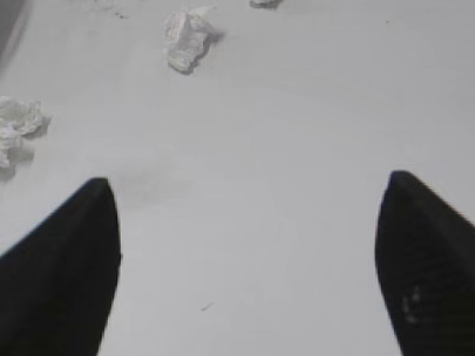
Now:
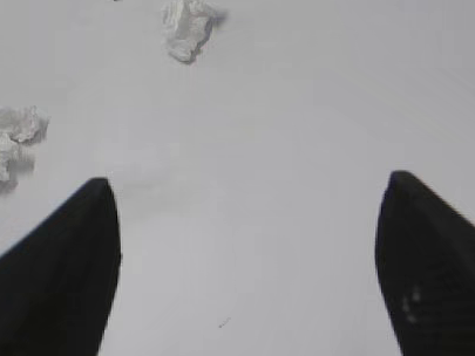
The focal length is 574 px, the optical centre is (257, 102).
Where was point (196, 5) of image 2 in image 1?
[197, 20]
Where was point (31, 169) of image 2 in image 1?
[30, 160]
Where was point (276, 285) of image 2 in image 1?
[261, 272]
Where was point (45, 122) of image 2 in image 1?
[47, 119]
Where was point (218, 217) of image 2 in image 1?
[208, 209]
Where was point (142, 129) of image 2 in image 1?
[140, 128]
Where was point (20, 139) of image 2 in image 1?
[22, 132]
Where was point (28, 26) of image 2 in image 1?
[38, 35]
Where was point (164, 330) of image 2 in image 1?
[151, 311]
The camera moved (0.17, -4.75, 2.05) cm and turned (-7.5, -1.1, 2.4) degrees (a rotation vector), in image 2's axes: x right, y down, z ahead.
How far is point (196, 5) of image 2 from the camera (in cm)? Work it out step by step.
Match in image 1: (197, 20)
Lens distortion: small
Without the rotation = (197, 20) rotated by (7.5, 1.1, -2.4) degrees = (202, -56)
Disparity in y = -56 - 5 = -61 px
Pixels from centre = -56 - 102 = -158 px
Depth = (focal length × move down - pixels from centre × move ahead) / disparity = (574 × (-4.75) - (-158) × 2.05) / (-61) = (-2726.5 - (-323.9)) / (-61) = -2402.6 / (-61) = 39.4 cm
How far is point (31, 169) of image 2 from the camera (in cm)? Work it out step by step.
Match in image 1: (30, 160)
Lens distortion: small
Without the rotation = (30, 160) rotated by (7.5, 1.1, -2.4) degrees = (45, 94)
Disparity in y = 94 - 169 = -75 px
Pixels from centre = 94 - 102 = -8 px
Depth = (focal length × move down - pixels from centre × move ahead) / disparity = (574 × (-4.75) - (-8) × 2.05) / (-75) = (-2726.5 - (-16.4)) / (-75) = -2710.1 / (-75) = 36.1 cm
